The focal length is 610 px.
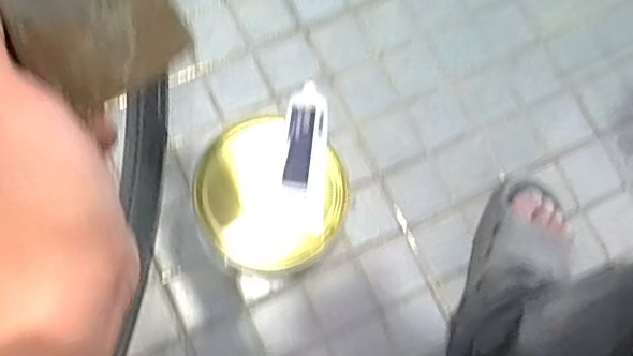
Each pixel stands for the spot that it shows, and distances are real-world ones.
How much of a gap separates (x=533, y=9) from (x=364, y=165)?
14.18 inches

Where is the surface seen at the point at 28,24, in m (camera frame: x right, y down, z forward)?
(-0.101, -0.054, 0.209)

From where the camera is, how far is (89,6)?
0.202 metres

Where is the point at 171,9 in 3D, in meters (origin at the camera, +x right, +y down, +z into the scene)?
(-0.048, -0.056, 0.197)

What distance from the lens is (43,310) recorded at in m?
0.177

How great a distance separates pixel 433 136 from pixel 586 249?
24.5cm

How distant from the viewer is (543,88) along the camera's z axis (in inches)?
33.80

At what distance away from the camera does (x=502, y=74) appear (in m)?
0.854

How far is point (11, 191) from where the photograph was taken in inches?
6.86

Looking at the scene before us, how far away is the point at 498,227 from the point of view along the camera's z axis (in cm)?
79.0

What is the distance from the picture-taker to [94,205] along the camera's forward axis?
0.186 m

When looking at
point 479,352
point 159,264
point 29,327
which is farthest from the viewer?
point 159,264

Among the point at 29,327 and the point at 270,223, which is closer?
the point at 29,327

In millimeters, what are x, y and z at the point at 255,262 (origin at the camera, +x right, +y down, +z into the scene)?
(-78, 107, 784)

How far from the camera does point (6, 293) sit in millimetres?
176

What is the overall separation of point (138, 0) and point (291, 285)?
2.024 ft

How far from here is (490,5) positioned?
0.882 metres

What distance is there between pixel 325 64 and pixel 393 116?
0.383ft

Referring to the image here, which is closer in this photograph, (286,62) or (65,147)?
(65,147)

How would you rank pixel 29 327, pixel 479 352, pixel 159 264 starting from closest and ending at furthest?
pixel 29 327
pixel 479 352
pixel 159 264

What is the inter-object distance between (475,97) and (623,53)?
261 mm

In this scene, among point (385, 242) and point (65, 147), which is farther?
point (385, 242)

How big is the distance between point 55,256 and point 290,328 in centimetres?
62.1
